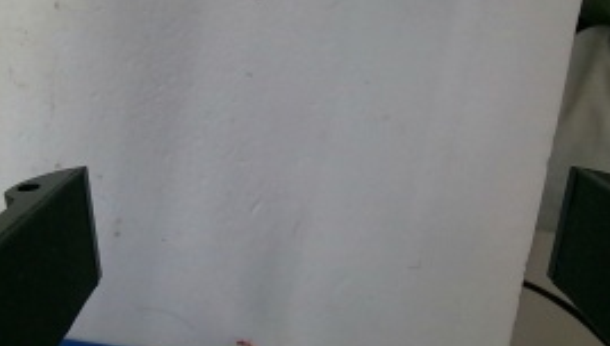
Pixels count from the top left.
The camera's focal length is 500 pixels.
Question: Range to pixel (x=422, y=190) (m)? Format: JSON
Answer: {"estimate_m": 0.264}

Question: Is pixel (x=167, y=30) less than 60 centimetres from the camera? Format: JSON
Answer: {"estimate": true}

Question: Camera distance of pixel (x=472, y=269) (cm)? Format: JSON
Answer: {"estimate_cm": 27.2}

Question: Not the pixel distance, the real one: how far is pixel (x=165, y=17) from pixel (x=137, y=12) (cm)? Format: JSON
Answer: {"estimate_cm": 1.4}

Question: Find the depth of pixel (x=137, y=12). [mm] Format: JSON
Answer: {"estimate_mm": 244}

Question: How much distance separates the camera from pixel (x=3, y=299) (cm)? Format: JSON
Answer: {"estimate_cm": 6.8}

